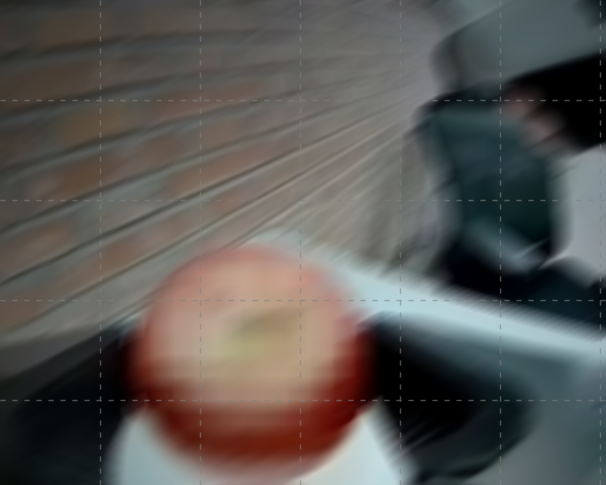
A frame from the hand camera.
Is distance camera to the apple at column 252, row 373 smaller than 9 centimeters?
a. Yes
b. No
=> a
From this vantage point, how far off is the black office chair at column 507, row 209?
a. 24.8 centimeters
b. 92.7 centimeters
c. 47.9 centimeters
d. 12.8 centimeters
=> b
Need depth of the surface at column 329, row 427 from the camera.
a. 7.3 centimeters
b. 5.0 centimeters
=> a
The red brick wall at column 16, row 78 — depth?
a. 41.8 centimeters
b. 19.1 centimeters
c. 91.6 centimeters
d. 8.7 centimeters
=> b
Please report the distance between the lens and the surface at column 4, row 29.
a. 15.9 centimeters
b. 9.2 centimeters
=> a
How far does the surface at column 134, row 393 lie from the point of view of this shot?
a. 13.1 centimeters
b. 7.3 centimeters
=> b
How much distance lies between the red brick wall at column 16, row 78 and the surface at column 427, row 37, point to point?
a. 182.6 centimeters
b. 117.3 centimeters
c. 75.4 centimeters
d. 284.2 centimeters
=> a
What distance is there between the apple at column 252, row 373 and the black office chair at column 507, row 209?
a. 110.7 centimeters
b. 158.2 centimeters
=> a
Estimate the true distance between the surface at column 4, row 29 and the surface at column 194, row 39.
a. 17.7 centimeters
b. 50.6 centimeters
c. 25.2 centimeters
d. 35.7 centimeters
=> c
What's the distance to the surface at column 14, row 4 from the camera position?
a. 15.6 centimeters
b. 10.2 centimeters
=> a
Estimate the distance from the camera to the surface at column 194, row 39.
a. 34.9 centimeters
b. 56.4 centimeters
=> a
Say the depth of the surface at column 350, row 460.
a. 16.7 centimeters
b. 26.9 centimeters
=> b
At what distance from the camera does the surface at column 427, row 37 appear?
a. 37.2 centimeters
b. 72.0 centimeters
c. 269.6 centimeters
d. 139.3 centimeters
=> d
